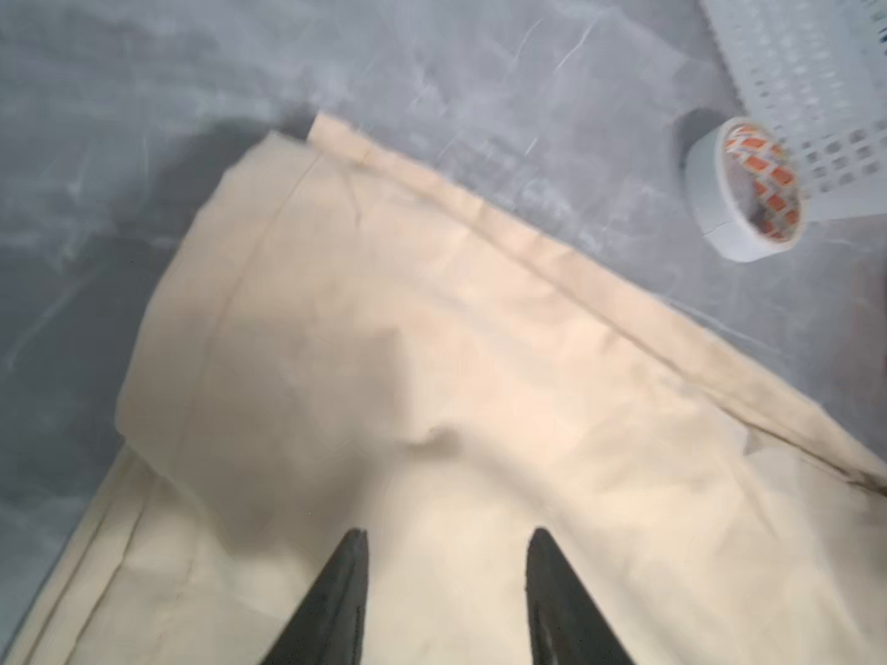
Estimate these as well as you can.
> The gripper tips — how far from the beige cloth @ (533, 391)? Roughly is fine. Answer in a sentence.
From the fingertips, the distance to the beige cloth comes to 4 inches.
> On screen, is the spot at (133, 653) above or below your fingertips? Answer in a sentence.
In the picture, the spot at (133, 653) is below the fingertips.
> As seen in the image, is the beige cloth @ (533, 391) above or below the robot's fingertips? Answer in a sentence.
In the image, the beige cloth @ (533, 391) is above the robot's fingertips.
